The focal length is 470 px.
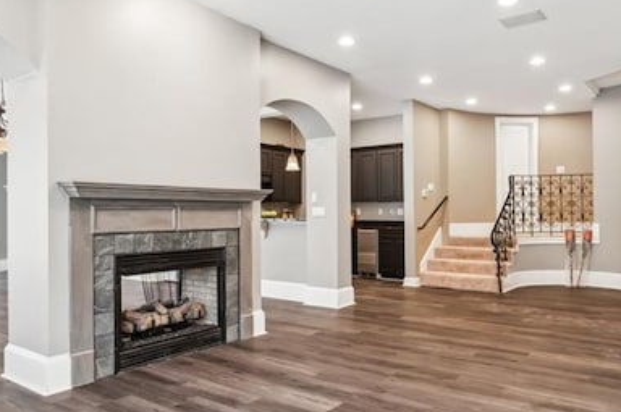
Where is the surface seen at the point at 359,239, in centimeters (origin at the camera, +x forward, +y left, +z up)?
(894, -97, -66)

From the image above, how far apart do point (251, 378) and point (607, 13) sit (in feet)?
14.9

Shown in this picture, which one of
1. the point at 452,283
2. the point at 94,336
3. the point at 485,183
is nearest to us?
the point at 94,336

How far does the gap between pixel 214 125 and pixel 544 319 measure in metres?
4.17

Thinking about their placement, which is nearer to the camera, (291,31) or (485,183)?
(291,31)

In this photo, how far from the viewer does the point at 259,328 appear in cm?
482

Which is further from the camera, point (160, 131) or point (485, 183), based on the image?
point (485, 183)

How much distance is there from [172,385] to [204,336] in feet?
3.16

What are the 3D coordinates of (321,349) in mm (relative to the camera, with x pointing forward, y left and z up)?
(4226, -109, -1300)

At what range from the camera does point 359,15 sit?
4497mm

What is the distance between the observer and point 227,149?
463cm

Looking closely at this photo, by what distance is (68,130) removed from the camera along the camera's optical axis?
358 centimetres

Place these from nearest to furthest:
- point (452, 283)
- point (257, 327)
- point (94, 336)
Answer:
point (94, 336)
point (257, 327)
point (452, 283)

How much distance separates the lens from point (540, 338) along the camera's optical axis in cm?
434

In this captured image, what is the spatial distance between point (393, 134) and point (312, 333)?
17.3ft

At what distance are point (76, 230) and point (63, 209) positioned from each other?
167 mm

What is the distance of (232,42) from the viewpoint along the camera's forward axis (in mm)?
4688

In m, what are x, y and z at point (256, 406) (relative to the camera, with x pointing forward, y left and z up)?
(3.01, 0.33, -1.28)

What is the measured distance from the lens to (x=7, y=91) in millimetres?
3820

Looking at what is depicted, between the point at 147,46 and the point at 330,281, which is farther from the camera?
the point at 330,281

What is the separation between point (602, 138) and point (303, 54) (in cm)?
510

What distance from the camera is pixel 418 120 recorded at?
26.3 feet

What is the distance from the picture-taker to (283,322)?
5339 mm
